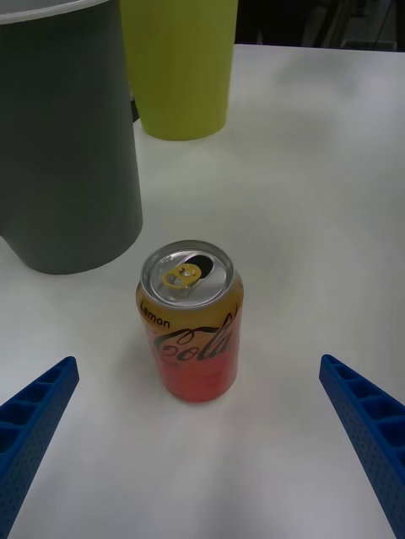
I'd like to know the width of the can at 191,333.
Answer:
61 mm.
